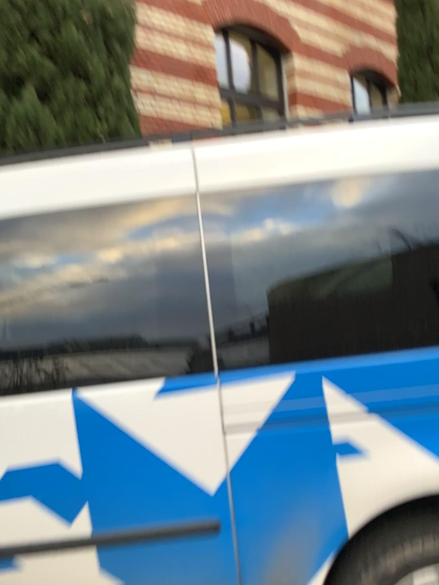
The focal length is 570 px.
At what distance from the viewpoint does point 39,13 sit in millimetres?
3845

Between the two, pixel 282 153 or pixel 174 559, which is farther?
pixel 282 153

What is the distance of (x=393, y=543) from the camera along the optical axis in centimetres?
167

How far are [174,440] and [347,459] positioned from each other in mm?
476

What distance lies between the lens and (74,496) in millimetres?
1557

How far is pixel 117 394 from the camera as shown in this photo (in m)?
1.58

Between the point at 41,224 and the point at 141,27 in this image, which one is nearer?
the point at 41,224

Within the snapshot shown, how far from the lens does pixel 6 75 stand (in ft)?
12.7

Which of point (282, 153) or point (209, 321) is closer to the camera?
point (209, 321)

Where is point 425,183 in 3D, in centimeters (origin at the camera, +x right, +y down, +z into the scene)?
(61, -32, 171)

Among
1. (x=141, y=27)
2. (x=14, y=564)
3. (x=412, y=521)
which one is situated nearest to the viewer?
(x=14, y=564)

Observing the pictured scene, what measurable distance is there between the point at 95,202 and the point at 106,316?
1.17 ft

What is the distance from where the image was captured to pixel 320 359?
1.60 metres

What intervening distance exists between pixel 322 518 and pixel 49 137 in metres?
3.15

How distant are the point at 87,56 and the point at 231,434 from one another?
324 centimetres

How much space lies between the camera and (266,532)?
1.57m

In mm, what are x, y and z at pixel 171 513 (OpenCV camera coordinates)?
(-131, 604, 1557)

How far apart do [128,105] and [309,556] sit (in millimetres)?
3404

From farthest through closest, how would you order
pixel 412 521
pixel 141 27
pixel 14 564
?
pixel 141 27, pixel 412 521, pixel 14 564

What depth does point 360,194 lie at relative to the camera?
67.0 inches

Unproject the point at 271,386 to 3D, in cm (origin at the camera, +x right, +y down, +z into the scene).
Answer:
(14, 26, 158)

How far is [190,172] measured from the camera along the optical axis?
5.76 ft

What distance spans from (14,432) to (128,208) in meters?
0.72
